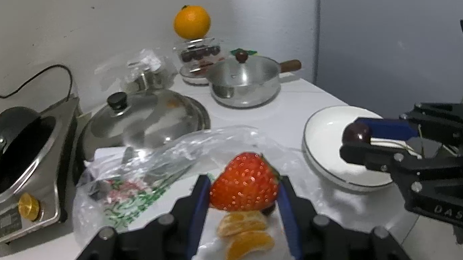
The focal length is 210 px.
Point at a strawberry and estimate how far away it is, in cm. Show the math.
Position in the image: (247, 185)
Endpoints: (214, 181), (278, 181)
Span in the image = 278 - 214 = 64 px
Actual span ≈ 3.4 cm
Depth = focal length * actual span / span in the image = 210 * 3.4 / 64 = 11.2 cm
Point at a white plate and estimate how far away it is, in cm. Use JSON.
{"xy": [324, 127], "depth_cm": 34.3}
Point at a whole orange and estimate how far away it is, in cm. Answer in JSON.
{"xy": [192, 23], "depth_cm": 42.8}
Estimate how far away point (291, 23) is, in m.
0.736
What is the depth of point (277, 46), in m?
0.770
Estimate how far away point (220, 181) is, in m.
0.108
